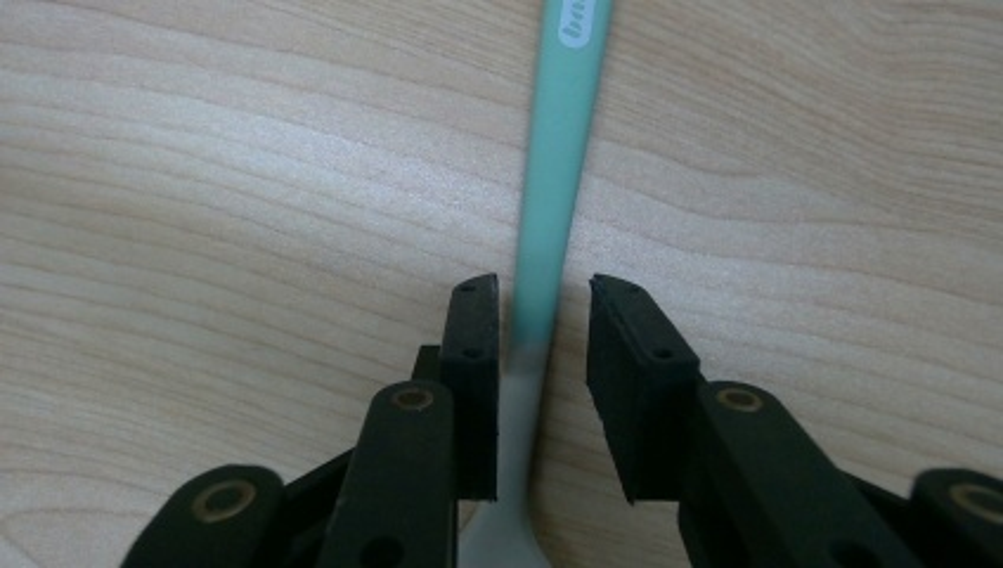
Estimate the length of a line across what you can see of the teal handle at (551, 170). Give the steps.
Actual span: about 1.2 cm
Edges: (526, 167), (580, 175)
Span in the image = sqrt((580 - 526)^2 + (175 - 167)^2) = 55 px
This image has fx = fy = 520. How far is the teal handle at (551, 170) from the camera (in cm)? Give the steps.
Distance = focal length * actual span / span in the image = 520 * 1.2 / 55 = 11.3 cm
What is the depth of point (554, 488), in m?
0.116
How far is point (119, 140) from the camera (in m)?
0.118
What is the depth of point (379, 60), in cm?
11.9
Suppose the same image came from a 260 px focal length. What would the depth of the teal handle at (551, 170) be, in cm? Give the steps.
Distance = focal length * actual span / span in the image = 260 * 1.2 / 55 = 5.7 cm
